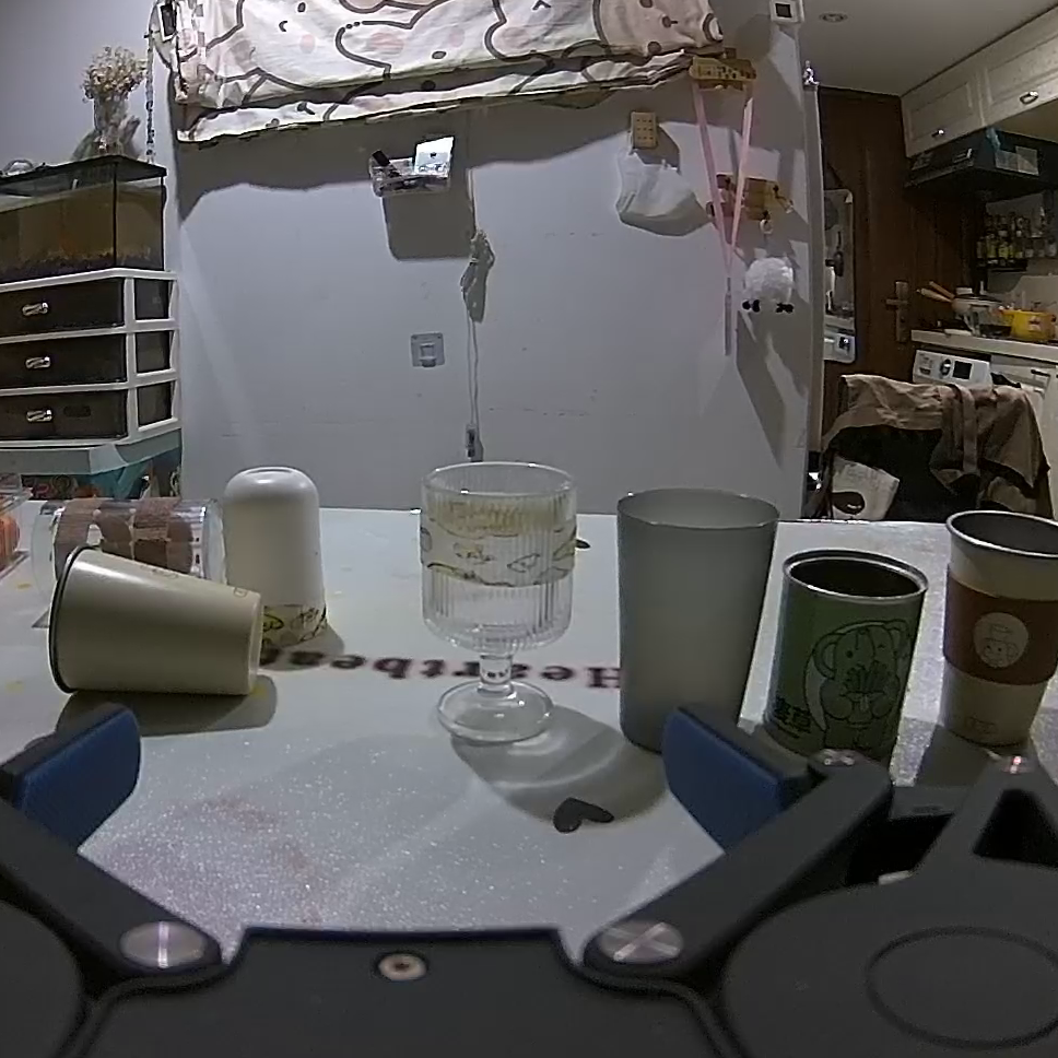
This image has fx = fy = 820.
1. Is the white cup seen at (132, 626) closer to the image's right edge than to its left edge?
no
2. If the grey tumbler started tipping sideways toward the white cup, which side of the grey tumbler, right or left as the camera sees it, would need a brace?
left
3. Which way, right or left, is the wrong direction to pan the camera to centre the grey tumbler?
left
